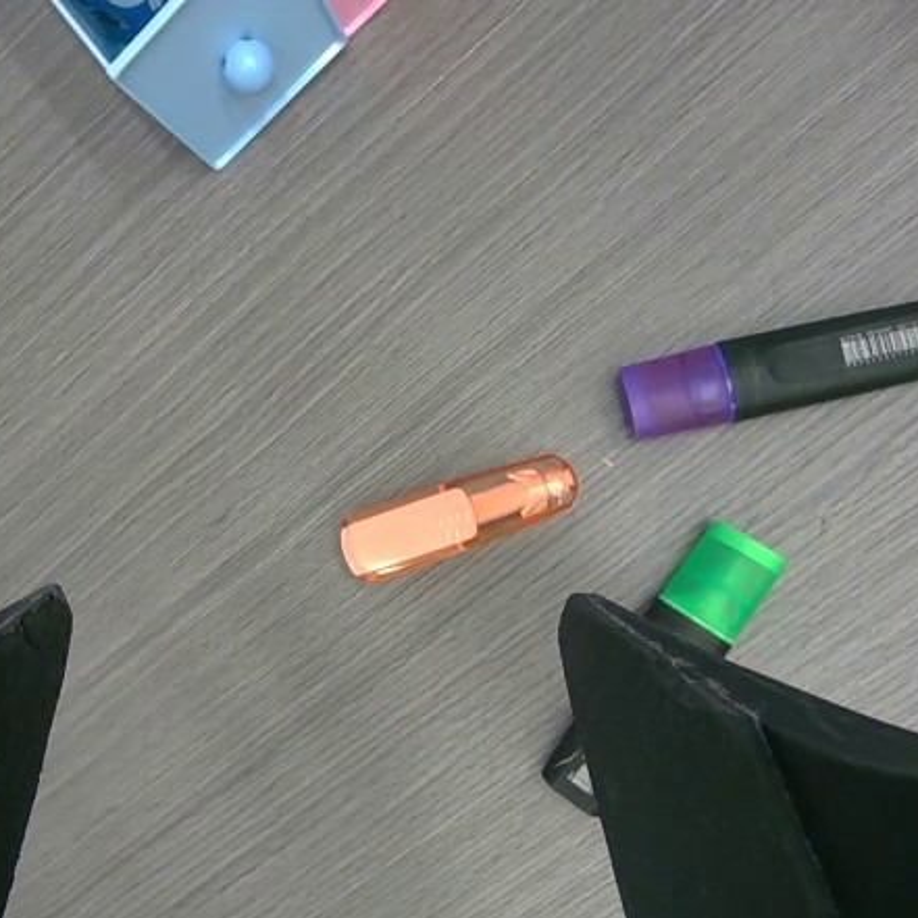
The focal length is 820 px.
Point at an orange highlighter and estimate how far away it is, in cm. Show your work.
Position in the image: (392, 540)
Edge pixels: (344, 555), (576, 476)
Size in the image = √((576 - 344)² + (555 - 476)²) = 245 px
Physical size ≈ 8.6 cm
Depth = focal length · physical size / size in the image = 820 · 8.6 / 245 = 28.8 cm
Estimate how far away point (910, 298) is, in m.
0.265
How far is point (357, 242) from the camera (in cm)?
31.8
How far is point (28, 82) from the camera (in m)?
0.367
